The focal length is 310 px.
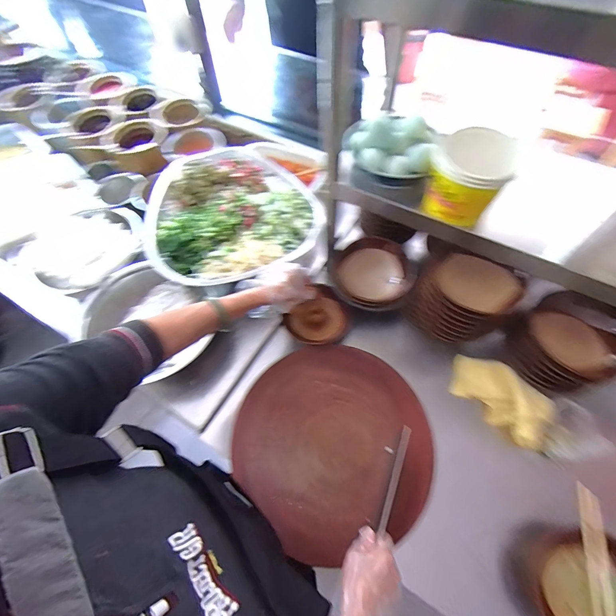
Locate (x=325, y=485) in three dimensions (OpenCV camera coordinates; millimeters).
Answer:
(33, 326, 571)

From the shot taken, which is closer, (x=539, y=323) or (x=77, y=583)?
(x=77, y=583)

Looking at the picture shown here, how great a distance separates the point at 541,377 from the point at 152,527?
729 mm

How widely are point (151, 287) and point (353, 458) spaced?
1.985 ft

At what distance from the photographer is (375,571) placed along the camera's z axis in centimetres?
40.4

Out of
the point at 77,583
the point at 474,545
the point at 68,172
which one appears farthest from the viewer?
the point at 68,172

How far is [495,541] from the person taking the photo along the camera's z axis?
693 millimetres

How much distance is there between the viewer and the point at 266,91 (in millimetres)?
1341

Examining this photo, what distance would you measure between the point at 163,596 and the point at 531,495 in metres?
0.802

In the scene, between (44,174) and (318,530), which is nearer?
(318,530)

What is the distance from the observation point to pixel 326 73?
0.464 meters

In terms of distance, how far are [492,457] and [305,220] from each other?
737 mm

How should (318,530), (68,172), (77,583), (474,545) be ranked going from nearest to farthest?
1. (77,583)
2. (318,530)
3. (474,545)
4. (68,172)

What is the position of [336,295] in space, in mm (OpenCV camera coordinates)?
(68, -30, 731)

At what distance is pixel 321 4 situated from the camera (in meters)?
0.392

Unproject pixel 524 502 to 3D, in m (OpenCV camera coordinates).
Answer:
(0.482, 0.433, 0.692)

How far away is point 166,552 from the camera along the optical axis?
0.218 metres

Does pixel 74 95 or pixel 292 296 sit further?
pixel 74 95

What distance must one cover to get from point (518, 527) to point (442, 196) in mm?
725

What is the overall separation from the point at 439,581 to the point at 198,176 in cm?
112.0

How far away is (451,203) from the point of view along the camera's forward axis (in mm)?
504

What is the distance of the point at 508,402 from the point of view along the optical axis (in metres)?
0.644

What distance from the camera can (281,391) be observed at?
2.136ft
